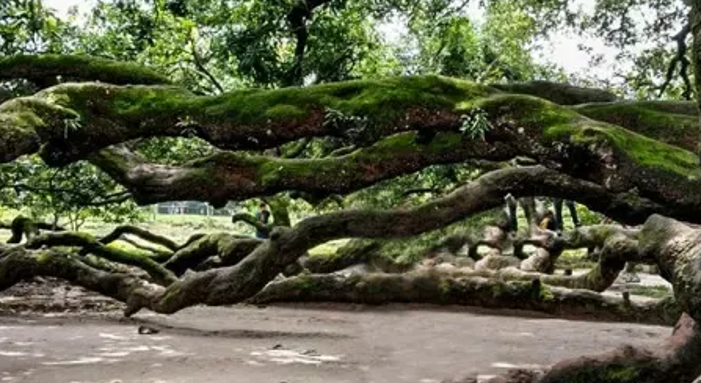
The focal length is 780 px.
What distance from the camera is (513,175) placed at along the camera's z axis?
786 cm

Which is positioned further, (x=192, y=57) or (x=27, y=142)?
(x=192, y=57)

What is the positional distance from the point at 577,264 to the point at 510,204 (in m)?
3.04

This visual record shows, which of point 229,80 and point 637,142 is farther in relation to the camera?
point 229,80

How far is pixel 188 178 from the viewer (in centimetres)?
688

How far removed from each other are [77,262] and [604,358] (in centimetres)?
793

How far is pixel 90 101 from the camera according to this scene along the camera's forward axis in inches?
246

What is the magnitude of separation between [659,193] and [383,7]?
24.3 feet

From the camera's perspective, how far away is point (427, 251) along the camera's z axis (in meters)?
15.7

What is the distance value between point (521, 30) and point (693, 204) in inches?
602

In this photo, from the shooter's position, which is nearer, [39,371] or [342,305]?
[39,371]

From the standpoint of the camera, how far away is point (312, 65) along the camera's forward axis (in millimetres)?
10430

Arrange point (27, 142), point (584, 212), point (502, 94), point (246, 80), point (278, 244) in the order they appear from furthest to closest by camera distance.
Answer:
point (584, 212) > point (246, 80) > point (278, 244) > point (502, 94) > point (27, 142)

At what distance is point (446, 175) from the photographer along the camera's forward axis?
12.5m

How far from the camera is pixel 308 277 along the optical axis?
35.9ft

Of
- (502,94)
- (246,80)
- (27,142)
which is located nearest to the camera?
(27,142)

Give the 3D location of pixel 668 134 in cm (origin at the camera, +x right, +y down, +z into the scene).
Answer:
(275, -49, 688)

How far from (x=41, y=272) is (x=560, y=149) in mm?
7475

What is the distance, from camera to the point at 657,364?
4.46 meters

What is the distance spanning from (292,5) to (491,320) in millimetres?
4903

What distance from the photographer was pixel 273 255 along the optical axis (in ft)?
27.6

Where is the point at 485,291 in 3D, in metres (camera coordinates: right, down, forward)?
(1.67, 1.24, 9.75)

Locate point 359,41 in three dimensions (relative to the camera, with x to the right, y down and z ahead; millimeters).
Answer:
(138, -2308, 12111)
